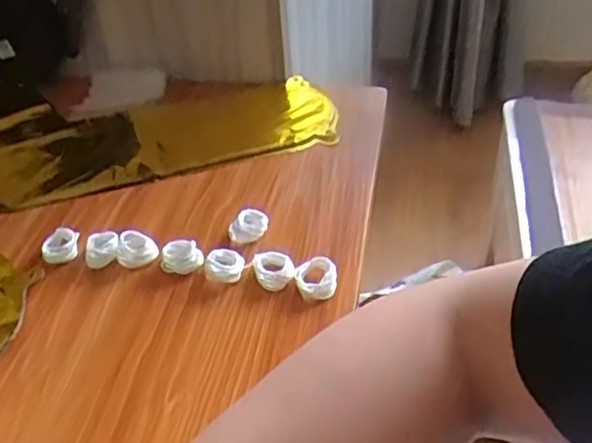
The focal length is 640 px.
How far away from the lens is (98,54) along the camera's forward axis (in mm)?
671

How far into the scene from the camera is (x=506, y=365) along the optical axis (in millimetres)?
336

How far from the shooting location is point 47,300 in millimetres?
449

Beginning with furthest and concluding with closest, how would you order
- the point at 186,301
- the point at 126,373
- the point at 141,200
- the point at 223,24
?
1. the point at 223,24
2. the point at 141,200
3. the point at 186,301
4. the point at 126,373

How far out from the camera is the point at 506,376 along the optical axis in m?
0.337

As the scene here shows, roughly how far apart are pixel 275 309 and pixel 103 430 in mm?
133

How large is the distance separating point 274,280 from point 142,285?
9.6cm

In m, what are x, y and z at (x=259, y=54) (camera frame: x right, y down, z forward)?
(-0.037, -0.172, 0.663)

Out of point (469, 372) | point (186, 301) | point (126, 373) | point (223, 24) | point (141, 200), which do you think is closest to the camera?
point (469, 372)

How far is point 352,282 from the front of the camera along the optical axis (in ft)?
1.458

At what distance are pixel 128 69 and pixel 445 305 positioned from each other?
456 millimetres

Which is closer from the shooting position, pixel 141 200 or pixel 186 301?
pixel 186 301

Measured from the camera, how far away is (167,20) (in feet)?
2.111

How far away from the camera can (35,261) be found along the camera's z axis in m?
0.470

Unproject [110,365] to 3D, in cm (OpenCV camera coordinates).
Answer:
(-11.8, 9.2, 40.5)

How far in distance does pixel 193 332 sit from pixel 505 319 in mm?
199

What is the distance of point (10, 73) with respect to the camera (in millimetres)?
670

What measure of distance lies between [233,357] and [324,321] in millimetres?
68

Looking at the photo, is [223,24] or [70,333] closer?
[70,333]

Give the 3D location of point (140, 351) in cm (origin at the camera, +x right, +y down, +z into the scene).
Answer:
(-10.0, 8.4, 41.2)

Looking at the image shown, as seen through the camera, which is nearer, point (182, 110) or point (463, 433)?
point (463, 433)

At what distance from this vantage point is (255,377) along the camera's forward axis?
40.4 centimetres

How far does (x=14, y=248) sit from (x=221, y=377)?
0.664ft
